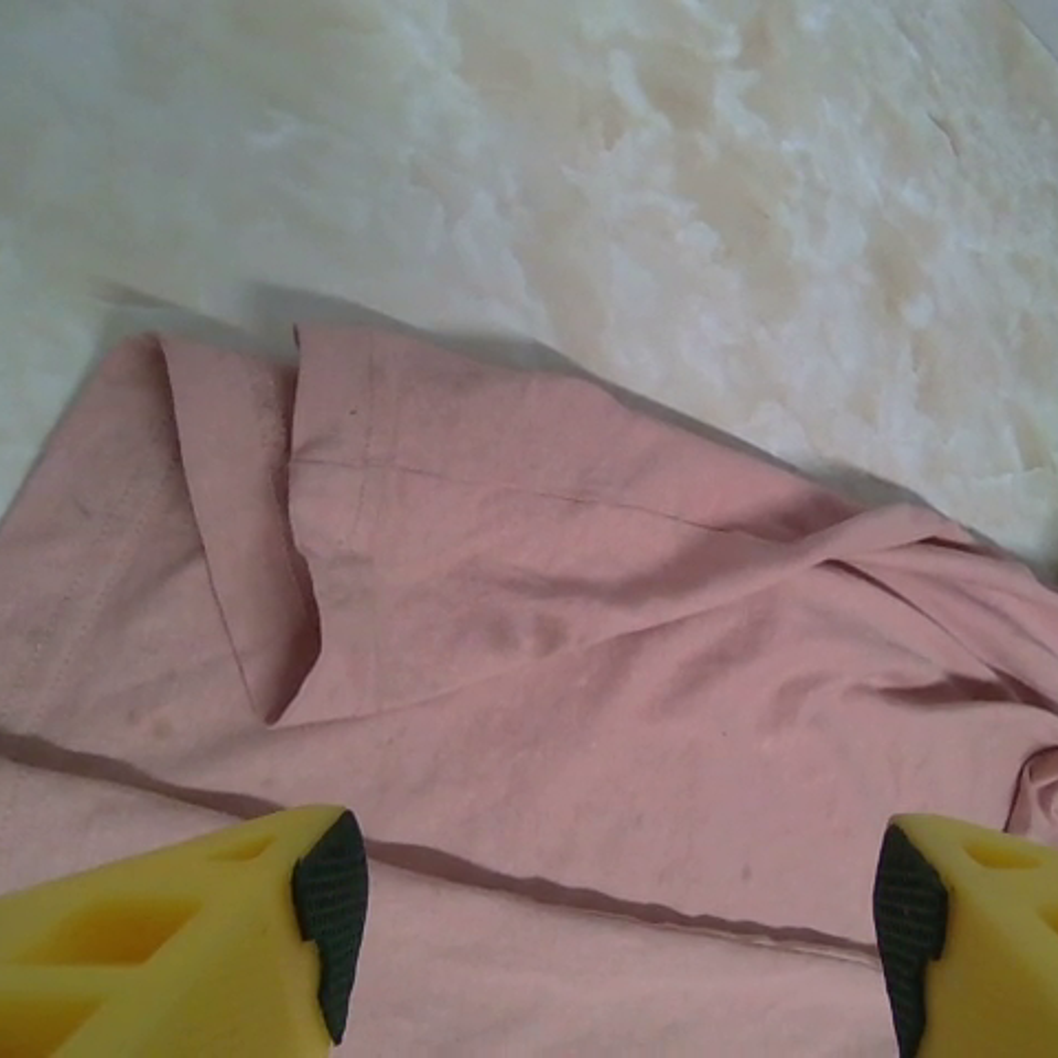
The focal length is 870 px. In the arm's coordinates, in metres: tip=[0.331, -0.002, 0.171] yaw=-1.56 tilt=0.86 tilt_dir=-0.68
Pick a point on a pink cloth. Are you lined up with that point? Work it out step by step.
Pink cloth: pixel (620, 684)
Going straight down, the gripper lands at: (254, 756)
Gap right in the picture ≈ 0.110 m
Gap up in the picture ≈ 0.019 m
Picture right, in the arm's axes = (cos(yaw), sin(yaw)) = (cos(-1.56), sin(-1.56)) = (0.011, -1.000)
Picture up, in the arm's axes = (-sin(yaw), cos(yaw)) = (1.000, 0.011)
Move = gap right * picture right + gap up * picture up = 0.110 * (0.011, -1.000) + 0.019 * (1.000, 0.011) = (0.020, -0.110) m
Target = tip + move = (0.331, -0.002) + (0.020, -0.110) = (0.351, -0.112) m
Length of the move = sqrt(0.020^2 + (-0.110)^2) = 0.112 m
Lined up (within 0.02 m)? 0.112 >= 0.02, so no
